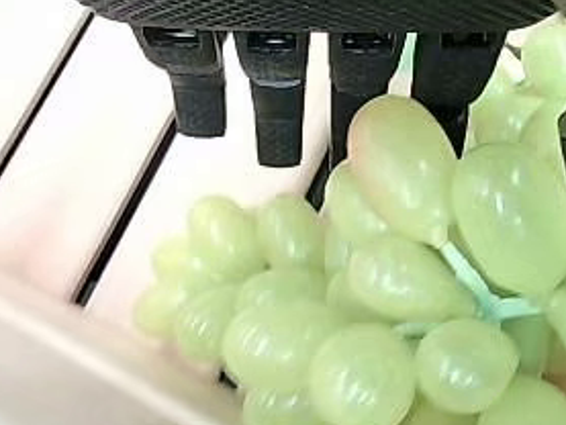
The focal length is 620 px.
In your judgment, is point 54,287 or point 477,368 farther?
point 54,287

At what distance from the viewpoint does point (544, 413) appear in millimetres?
131

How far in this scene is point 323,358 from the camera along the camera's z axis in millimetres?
135

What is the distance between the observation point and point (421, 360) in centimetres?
13.2

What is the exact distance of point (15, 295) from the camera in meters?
0.18

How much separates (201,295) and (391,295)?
0.239ft

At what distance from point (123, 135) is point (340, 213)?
122mm

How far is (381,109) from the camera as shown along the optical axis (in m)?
0.14

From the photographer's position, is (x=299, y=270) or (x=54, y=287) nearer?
(x=299, y=270)

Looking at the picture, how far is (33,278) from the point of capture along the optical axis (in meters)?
0.24

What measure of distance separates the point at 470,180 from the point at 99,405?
8.9 centimetres

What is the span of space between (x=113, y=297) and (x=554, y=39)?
0.17m

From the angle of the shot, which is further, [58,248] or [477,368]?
[58,248]

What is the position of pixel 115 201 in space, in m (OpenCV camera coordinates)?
(-0.064, -0.004, 0.240)

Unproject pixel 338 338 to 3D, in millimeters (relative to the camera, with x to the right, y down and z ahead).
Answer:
(12, 28, 137)

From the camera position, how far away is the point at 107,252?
0.24 meters

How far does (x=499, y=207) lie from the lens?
0.415ft
